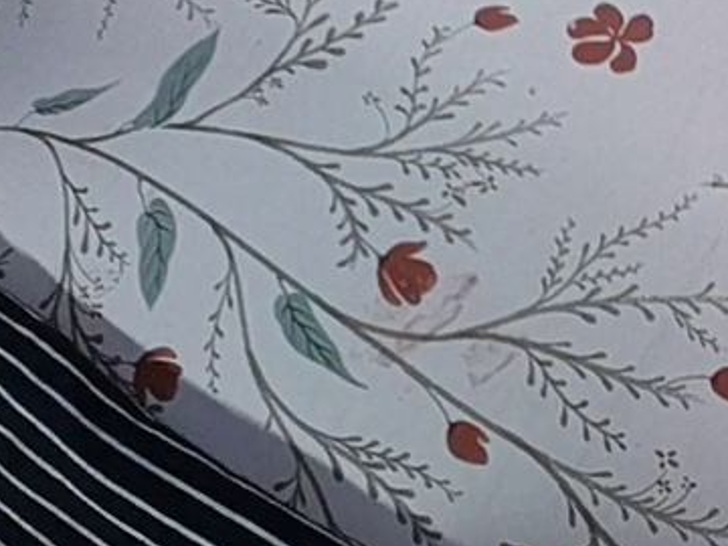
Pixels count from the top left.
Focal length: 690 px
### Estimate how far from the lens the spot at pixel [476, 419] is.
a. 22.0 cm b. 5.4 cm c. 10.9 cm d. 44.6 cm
c. 10.9 cm

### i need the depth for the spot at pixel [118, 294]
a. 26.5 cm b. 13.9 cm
b. 13.9 cm

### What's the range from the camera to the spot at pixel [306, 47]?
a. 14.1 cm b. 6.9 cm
a. 14.1 cm

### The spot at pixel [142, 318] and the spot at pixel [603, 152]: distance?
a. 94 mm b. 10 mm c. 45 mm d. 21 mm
a. 94 mm

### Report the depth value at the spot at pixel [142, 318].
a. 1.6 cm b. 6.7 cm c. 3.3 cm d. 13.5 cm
d. 13.5 cm

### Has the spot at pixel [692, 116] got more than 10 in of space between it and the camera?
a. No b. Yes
a. No

